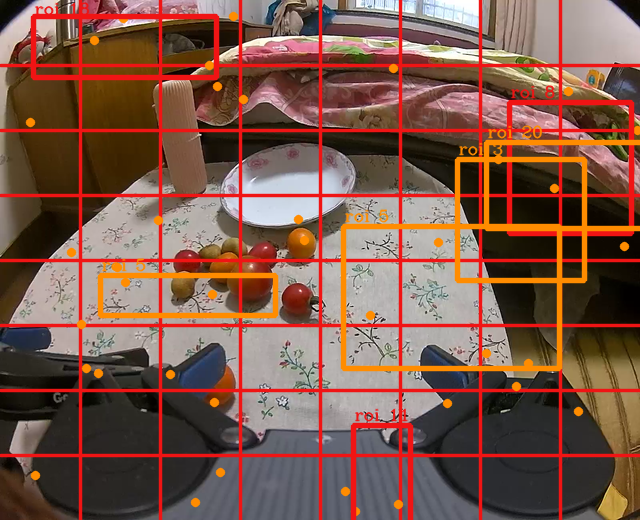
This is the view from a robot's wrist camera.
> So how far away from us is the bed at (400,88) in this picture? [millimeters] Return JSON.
{"estimate_mm": 375}
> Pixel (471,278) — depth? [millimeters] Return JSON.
{"estimate_mm": 298}
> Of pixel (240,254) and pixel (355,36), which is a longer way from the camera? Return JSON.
{"estimate": "pixel (355,36)"}
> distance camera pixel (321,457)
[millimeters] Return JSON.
{"estimate_mm": 51}
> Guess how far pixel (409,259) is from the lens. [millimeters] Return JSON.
{"estimate_mm": 325}
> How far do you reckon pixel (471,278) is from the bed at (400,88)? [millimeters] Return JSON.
{"estimate_mm": 301}
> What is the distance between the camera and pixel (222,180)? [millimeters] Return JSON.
{"estimate_mm": 470}
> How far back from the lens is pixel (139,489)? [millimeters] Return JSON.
{"estimate_mm": 34}
